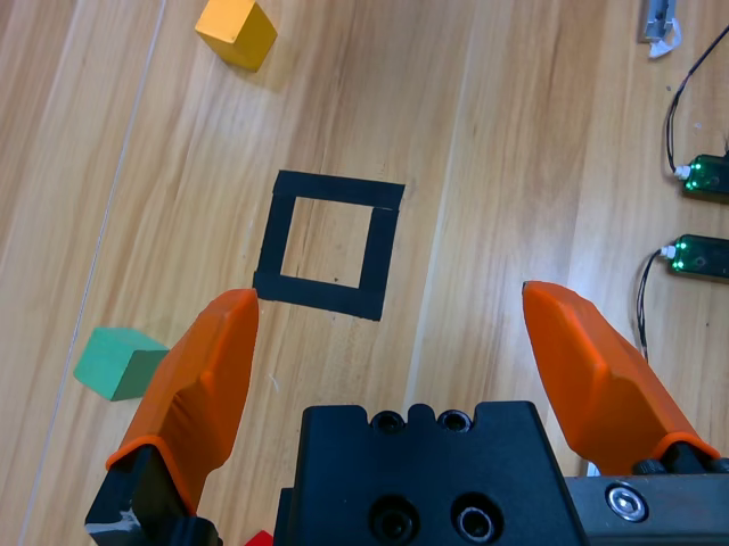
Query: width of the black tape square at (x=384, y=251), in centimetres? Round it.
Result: Approx. 10 centimetres.
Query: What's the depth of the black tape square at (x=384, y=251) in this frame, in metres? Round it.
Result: Approx. 0.32 metres.
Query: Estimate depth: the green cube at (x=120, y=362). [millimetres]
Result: Approx. 315 millimetres.
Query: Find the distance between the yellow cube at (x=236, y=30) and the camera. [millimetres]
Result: Approx. 338 millimetres.
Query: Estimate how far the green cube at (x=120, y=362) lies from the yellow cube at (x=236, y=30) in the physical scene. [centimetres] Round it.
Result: Approx. 26 centimetres.
